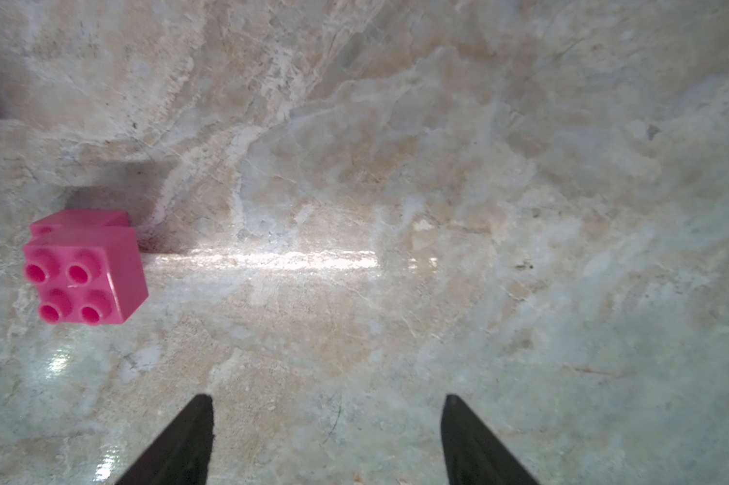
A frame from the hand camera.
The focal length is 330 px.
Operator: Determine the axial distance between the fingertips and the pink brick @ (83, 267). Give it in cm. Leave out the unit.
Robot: 3.4
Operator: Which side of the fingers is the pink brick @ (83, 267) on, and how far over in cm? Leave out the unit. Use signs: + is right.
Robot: -9.0
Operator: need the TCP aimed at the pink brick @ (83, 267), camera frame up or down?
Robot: up
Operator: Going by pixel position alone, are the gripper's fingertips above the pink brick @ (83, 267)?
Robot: no
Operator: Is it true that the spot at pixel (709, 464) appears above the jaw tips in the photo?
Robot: no
